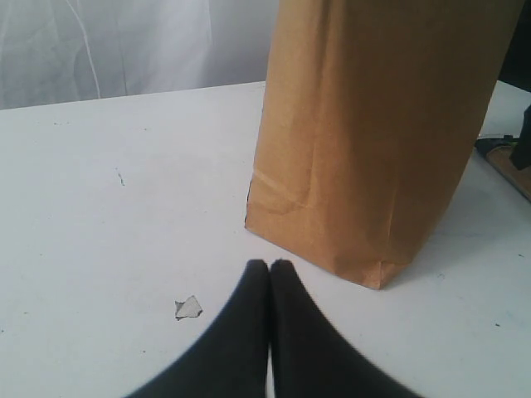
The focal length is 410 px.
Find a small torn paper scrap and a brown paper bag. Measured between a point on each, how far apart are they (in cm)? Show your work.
Small torn paper scrap: at (187, 308), depth ≈ 31.4 cm
Brown paper bag: at (373, 142), depth ≈ 27.3 cm
Gap across the image ≈ 18.1 cm
Depth gap = 31.4 − 27.3 = 4.1 cm
Total distance = √(gap across the image² + depth gap²) = √(18.1² + 4.1²) = 18.6 cm
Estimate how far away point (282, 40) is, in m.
0.283
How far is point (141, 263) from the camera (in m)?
0.354
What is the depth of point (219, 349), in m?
0.073
